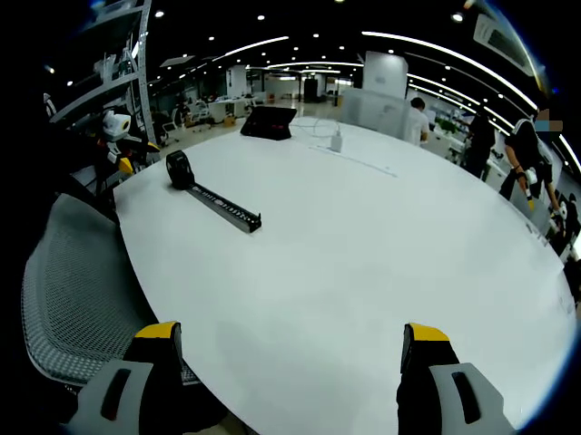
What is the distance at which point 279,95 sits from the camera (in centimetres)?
472.2

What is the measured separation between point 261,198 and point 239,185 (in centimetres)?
7.3

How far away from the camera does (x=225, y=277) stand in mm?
222

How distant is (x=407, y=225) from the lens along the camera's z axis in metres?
0.295

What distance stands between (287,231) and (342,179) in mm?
201

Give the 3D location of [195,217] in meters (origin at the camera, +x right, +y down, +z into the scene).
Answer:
(-0.172, -0.025, 0.313)

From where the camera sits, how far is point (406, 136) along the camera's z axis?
0.877 metres

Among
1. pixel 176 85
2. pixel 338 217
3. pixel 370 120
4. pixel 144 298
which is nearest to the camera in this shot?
pixel 144 298

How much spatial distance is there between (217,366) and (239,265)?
12.8 centimetres

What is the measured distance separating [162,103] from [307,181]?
5.664 m

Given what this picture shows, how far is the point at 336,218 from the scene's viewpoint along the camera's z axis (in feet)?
0.996

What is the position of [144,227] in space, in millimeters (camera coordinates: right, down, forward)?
(-290, -8, 298)

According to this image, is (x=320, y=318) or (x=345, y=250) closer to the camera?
(x=320, y=318)

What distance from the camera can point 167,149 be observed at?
2.785m

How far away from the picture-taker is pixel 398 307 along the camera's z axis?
0.188 meters

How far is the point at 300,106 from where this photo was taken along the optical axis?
4299mm

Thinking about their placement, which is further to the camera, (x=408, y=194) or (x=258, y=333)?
(x=408, y=194)

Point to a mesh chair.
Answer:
[72, 289]

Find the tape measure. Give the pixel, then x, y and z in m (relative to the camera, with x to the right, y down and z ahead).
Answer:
(179,169), at (-0.259, -0.141, 0.371)
